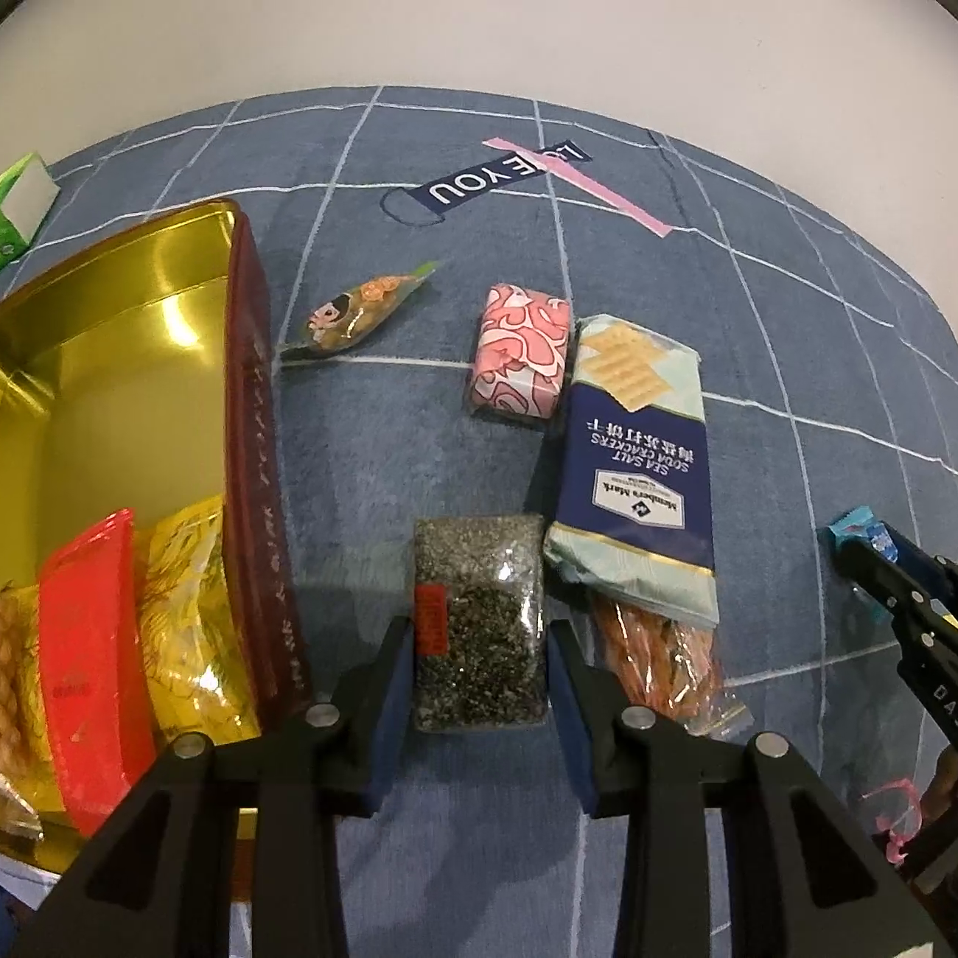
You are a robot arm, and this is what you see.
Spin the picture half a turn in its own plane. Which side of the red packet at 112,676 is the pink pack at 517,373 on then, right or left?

left

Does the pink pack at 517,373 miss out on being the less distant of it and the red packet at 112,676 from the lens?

yes

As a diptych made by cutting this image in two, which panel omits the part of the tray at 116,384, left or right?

right

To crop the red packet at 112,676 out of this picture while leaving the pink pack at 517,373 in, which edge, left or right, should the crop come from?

left

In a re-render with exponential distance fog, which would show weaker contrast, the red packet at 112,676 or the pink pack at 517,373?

the pink pack

